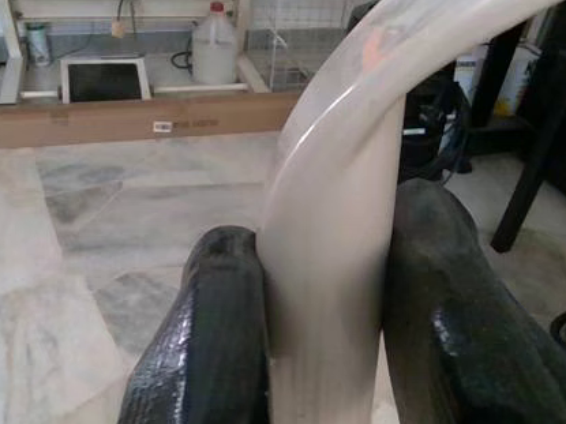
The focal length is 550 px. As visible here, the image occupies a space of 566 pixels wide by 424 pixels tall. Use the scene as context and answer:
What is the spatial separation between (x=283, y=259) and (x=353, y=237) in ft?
0.036

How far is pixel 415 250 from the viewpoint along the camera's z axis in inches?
3.21

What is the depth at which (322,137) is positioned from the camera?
0.071 meters

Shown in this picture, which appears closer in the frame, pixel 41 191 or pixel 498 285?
pixel 498 285

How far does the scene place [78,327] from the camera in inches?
38.30

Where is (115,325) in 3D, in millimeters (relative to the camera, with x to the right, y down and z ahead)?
(-310, 208, 988)

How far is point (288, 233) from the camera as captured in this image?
7.9 cm

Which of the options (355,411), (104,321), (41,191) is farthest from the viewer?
(41,191)

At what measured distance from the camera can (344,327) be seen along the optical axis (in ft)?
0.286

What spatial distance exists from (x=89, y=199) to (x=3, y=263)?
0.269 meters

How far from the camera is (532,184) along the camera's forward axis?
47.87 inches

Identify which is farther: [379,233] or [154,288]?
[154,288]

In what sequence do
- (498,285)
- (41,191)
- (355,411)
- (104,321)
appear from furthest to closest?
(41,191) > (104,321) > (355,411) > (498,285)

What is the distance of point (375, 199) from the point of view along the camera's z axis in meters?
0.077

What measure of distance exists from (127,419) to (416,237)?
49mm

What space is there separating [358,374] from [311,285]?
0.080 ft

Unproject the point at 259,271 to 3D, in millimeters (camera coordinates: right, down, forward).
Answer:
(-4, 9, 82)

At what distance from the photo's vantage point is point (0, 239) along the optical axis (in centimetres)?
114.5

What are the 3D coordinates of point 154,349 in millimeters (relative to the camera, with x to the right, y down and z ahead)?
(-17, 18, 70)

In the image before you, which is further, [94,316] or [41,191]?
[41,191]

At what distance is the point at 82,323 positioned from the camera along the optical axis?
3.223 ft

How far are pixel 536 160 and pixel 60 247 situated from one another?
3.345 ft
